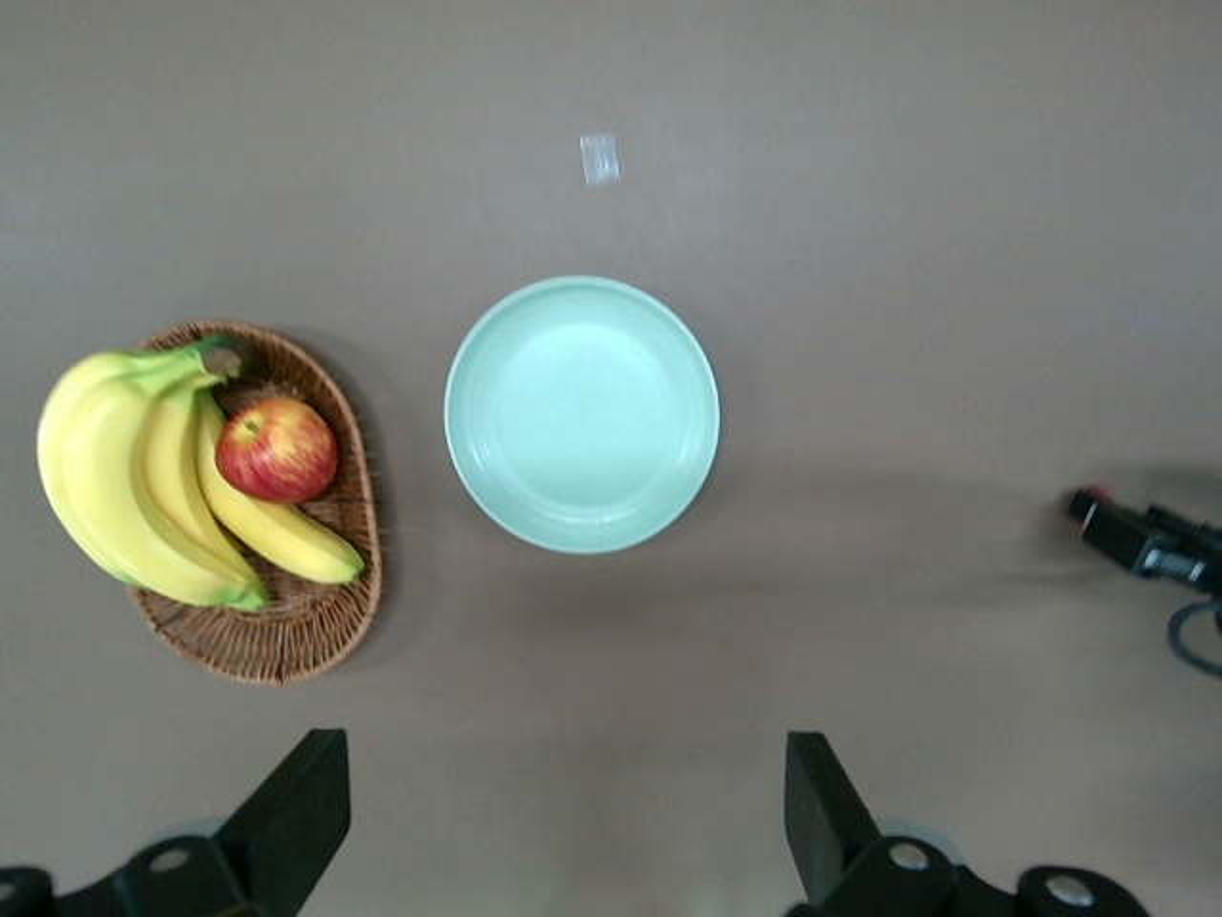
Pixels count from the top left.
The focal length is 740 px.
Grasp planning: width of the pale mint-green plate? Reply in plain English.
Around 197mm, I'd say.
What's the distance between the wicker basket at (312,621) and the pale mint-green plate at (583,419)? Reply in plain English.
They're about 273mm apart.
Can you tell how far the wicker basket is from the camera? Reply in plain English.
589mm, roughly.
